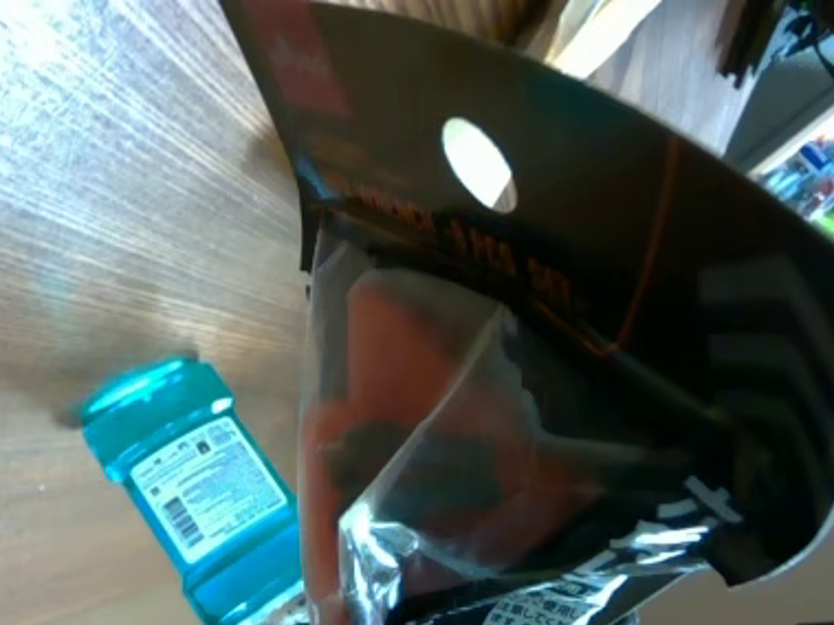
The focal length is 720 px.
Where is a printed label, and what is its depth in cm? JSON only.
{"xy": [203, 480], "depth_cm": 35.6}
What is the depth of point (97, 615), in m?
0.72
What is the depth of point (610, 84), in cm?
43.5
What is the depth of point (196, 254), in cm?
30.3
